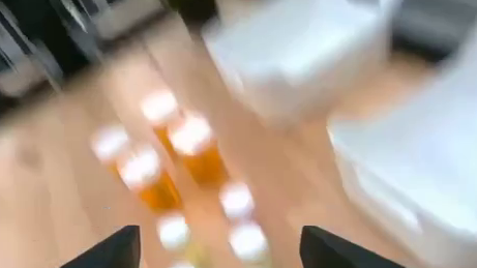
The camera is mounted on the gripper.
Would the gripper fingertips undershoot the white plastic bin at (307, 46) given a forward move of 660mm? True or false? false
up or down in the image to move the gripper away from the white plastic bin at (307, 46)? down
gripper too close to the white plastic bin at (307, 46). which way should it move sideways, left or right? left
